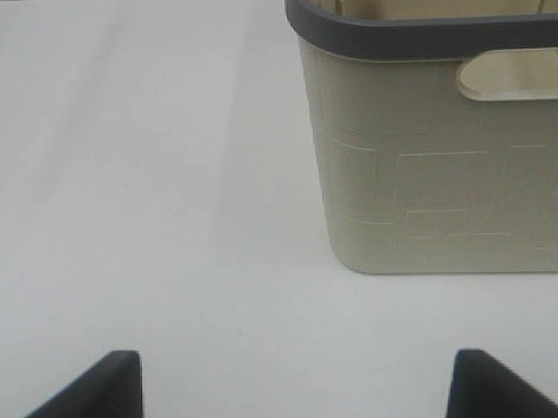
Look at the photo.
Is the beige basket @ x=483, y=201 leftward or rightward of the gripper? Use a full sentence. From the hand's current position, the beige basket @ x=483, y=201 is to the right.
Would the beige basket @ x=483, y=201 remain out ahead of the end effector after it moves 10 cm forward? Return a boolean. True
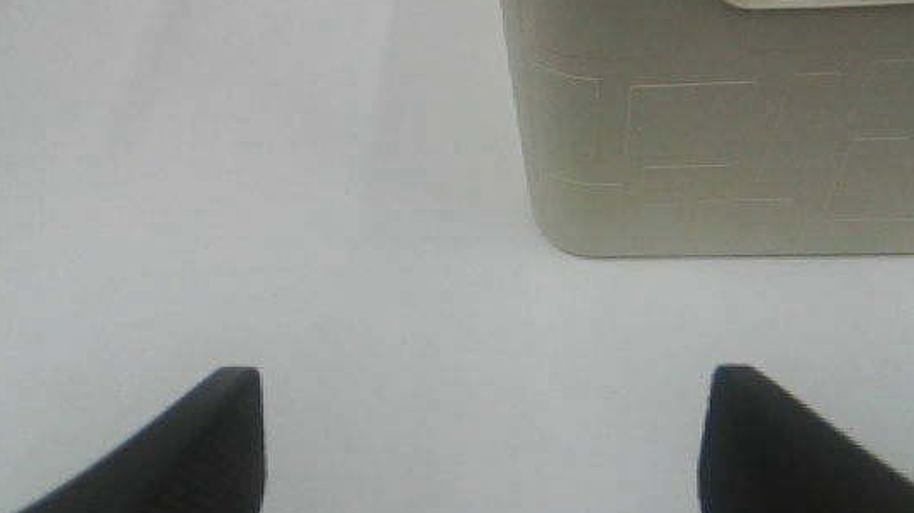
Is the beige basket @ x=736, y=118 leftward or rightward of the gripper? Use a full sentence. From the hand's current position, the beige basket @ x=736, y=118 is to the right.
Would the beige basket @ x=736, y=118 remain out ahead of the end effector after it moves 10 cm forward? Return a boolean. True
